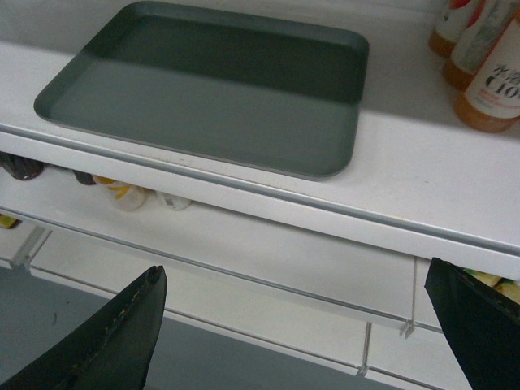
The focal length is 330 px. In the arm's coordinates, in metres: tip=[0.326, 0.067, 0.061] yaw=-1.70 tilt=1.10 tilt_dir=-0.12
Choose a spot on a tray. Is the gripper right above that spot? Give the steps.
Tray: pixel (212, 89)
Where the gripper would land: (280, 350)
Error right in the image ≈ -0.079 m
Error up in the image ≈ 0.279 m
Image right, in the arm's axes = (cos(yaw), sin(yaw)) = (cos(-1.70), sin(-1.70)) = (-0.129, -0.992)
Image up, in the arm's axes = (-sin(yaw), cos(yaw)) = (0.992, -0.129)
Move = error right * image right + error up * image up = -0.079 * (-0.129, -0.992) + 0.279 * (0.992, -0.129) = (0.287, 0.042) m
New position = tip + move = (0.326, 0.067) + (0.287, 0.042) = (0.613, 0.109) m
Length of the move = sqrt(0.287^2 + 0.042^2) = 0.290 m
Lined up (within 0.02 m)? 0.290 >= 0.02, so no
